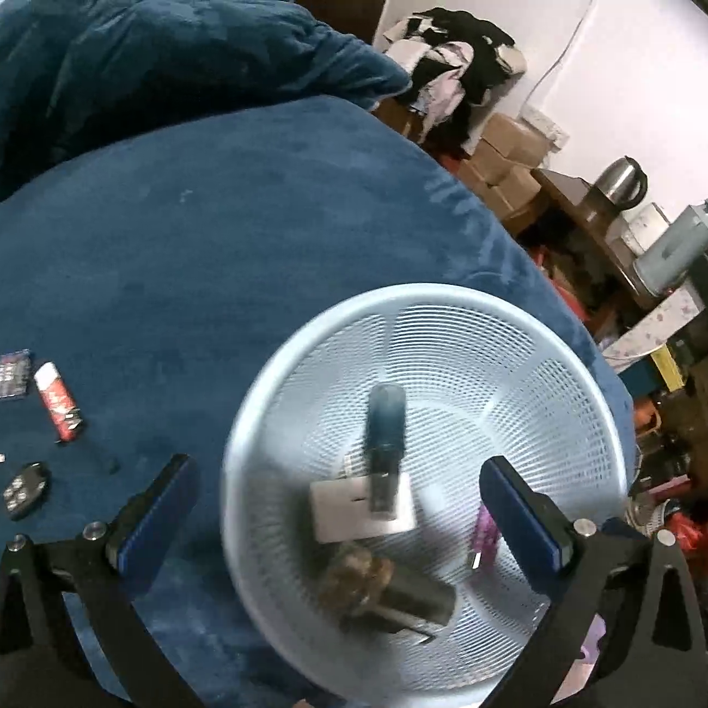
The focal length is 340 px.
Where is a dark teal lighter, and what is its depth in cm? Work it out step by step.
Location: (386, 436)
Edges: (363, 448), (405, 449)
Span in the image = √((405 - 363)² + (449 - 448)²) = 42 px
Actual span ≈ 2.7 cm
Distance = focal length × actual span / span in the image = 340 × 2.7 / 42 = 21.9 cm
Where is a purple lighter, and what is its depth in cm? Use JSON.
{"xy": [484, 537], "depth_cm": 20.3}
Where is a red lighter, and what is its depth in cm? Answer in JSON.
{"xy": [56, 401], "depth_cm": 19.5}
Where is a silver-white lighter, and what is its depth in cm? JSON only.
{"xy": [361, 507], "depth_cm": 19.6}
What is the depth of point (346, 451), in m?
0.228
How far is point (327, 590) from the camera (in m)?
0.155
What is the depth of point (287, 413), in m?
0.182
